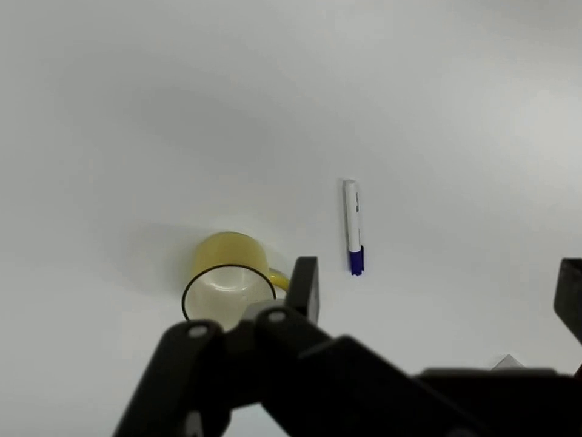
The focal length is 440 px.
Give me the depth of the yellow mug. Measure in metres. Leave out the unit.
0.542
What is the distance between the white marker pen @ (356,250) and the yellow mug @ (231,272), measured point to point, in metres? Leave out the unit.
0.157
